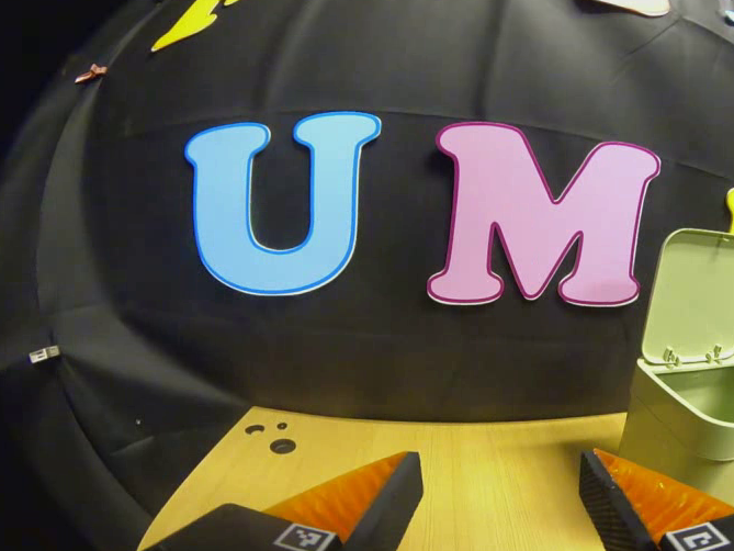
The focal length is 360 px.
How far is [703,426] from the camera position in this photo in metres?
0.160

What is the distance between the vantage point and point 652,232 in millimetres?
417

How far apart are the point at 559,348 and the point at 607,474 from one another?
487 millimetres

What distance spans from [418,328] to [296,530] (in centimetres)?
48.7

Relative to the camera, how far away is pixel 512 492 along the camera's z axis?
15.98 inches

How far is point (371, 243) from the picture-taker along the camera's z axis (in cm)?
50.9

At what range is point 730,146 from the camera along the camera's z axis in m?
0.335

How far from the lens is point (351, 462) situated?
540mm

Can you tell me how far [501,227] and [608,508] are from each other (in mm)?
447

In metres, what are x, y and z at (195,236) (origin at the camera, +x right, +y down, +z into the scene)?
(-0.297, -0.076, 0.543)

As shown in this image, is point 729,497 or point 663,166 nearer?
point 729,497

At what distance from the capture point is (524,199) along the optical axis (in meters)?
0.450

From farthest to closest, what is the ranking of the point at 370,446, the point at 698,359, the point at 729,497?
the point at 370,446, the point at 698,359, the point at 729,497

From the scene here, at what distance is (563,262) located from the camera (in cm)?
46.7

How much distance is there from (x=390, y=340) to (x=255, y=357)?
26.9 cm

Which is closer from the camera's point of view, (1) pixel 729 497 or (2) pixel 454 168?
(1) pixel 729 497

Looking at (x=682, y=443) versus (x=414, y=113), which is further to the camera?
(x=414, y=113)

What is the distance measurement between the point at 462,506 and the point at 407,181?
0.540m

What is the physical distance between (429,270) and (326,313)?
0.183 metres

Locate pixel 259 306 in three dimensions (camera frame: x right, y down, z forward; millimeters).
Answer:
(-185, 55, 576)

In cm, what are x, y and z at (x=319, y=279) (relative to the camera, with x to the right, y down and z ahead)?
(-7.3, 0.6, 53.2)

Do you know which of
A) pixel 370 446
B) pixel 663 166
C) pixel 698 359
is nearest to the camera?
pixel 698 359

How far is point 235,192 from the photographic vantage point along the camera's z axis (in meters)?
0.512
